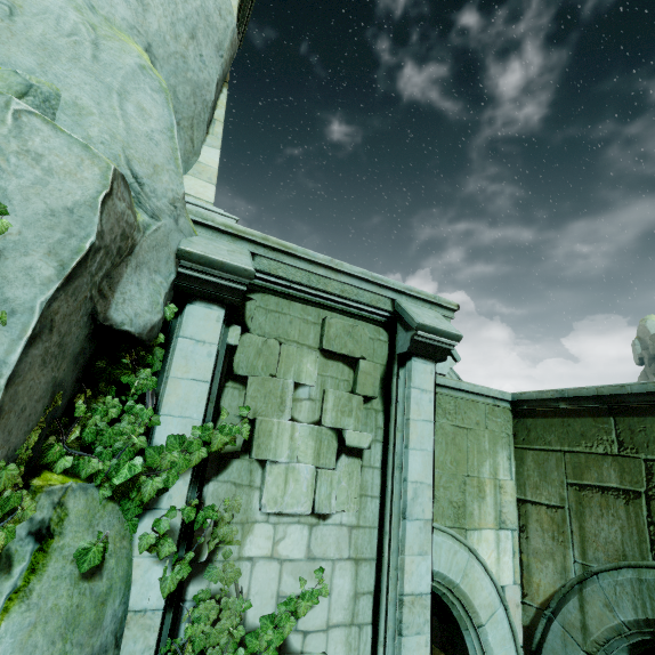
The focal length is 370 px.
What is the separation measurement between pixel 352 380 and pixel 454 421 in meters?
2.48

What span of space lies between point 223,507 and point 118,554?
4.16 feet

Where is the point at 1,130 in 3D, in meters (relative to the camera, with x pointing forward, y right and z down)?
(2.44, -2.25, -1.35)

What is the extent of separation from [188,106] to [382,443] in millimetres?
5867

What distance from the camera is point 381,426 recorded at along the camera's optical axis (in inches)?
228

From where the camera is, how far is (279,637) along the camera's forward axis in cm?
425

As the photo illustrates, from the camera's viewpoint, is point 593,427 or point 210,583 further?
point 593,427

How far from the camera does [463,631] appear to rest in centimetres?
604

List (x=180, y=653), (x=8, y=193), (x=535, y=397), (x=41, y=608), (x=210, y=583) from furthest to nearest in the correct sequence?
1. (x=535, y=397)
2. (x=210, y=583)
3. (x=180, y=653)
4. (x=41, y=608)
5. (x=8, y=193)

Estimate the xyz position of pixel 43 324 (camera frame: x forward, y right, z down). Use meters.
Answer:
(2.54, -2.03, -0.02)

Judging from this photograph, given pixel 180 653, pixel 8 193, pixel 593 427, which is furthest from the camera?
pixel 593 427

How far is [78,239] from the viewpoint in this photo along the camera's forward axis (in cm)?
266

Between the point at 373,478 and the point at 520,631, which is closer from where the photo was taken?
the point at 373,478

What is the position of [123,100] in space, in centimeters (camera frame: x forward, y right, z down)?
(390, -222, -246)

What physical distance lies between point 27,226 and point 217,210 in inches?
114

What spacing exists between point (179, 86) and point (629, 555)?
943 cm

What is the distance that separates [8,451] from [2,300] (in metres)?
1.05

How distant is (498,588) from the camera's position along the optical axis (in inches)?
249

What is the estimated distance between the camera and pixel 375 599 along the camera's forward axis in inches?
199

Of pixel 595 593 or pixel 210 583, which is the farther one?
pixel 595 593

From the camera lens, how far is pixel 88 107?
11.8 ft

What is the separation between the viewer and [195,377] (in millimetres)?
4266

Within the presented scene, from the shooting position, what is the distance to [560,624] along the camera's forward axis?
5902mm
